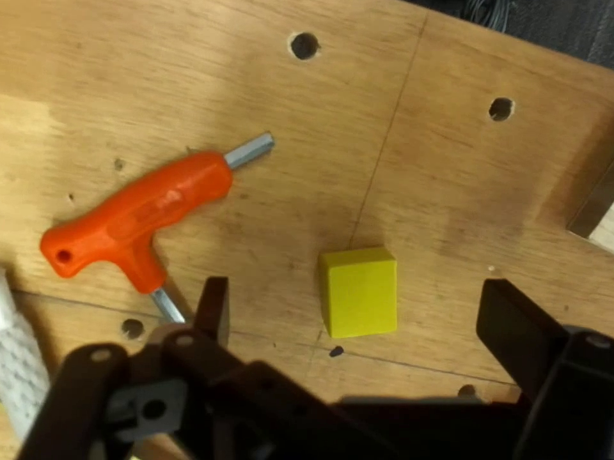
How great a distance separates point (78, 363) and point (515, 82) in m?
0.177

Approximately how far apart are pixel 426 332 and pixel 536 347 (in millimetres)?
85

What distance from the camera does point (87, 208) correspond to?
17.5 centimetres

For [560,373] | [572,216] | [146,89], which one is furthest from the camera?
[572,216]

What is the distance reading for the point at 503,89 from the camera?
0.186m

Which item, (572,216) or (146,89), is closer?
(146,89)

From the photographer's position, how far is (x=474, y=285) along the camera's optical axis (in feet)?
0.694

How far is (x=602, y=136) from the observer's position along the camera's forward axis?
0.198 m

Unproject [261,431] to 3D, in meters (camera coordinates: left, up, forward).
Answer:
(0.008, -0.035, 0.082)

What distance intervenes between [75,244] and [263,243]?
7.1 centimetres

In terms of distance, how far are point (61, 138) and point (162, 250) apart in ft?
0.183

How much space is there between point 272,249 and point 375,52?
0.084m

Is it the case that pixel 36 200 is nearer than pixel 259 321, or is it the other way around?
pixel 36 200

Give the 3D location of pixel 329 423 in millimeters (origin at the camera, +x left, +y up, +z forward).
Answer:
(-4, -33, 80)

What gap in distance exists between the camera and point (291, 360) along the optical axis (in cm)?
21.0

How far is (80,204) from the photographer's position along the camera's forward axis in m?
0.174

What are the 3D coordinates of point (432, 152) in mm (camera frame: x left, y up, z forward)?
(-49, 30, 189)

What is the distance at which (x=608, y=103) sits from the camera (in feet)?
0.638

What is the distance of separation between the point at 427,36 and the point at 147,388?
0.494 ft

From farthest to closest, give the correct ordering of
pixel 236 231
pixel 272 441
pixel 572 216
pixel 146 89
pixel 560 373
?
pixel 572 216
pixel 236 231
pixel 146 89
pixel 560 373
pixel 272 441

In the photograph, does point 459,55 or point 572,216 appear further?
point 572,216

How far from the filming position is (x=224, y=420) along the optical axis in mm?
92

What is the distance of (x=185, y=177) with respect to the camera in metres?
0.161
